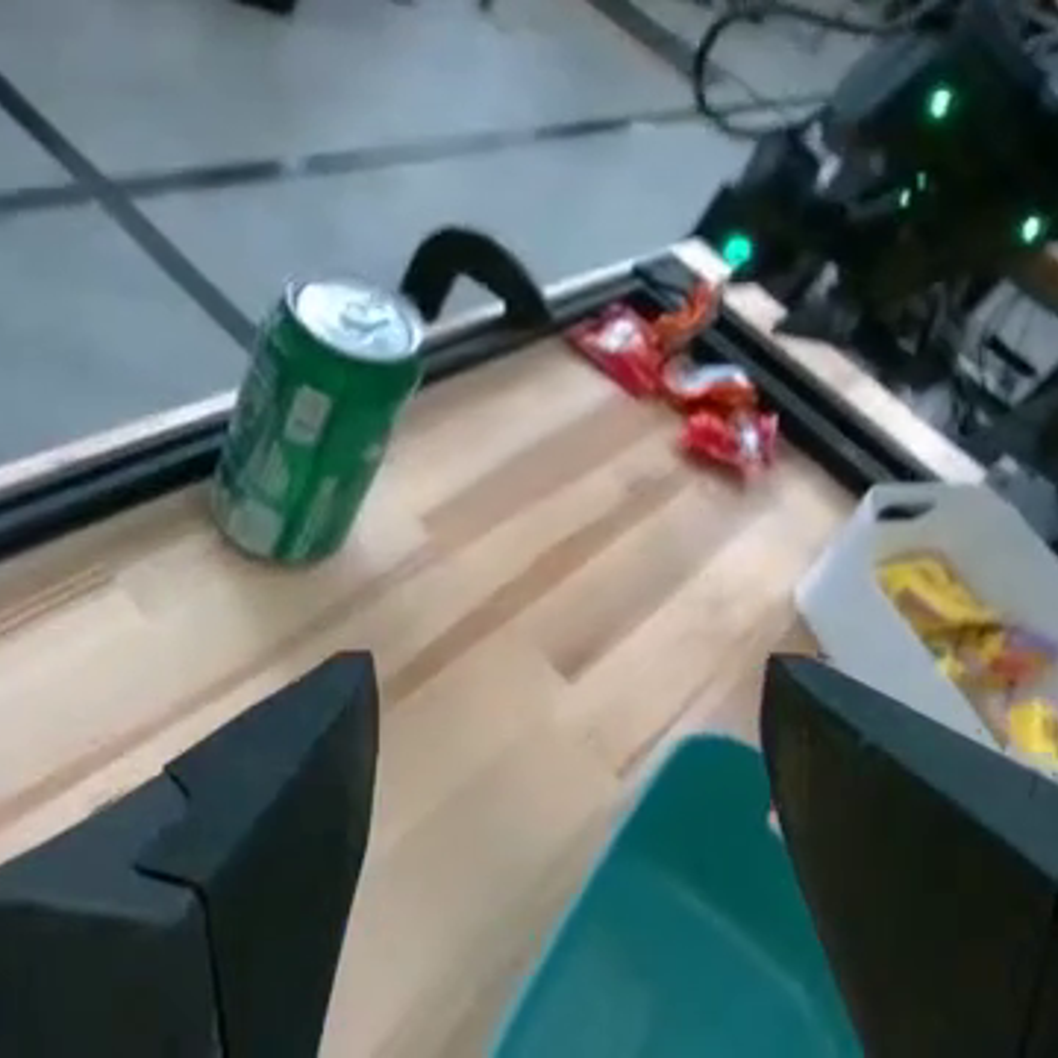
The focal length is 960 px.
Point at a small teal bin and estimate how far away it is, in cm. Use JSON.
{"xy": [680, 971], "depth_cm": 37.1}
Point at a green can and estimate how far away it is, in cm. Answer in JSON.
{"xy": [333, 371], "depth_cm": 35.2}
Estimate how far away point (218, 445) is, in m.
0.437
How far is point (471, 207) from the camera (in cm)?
273.4
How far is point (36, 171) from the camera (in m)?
2.003
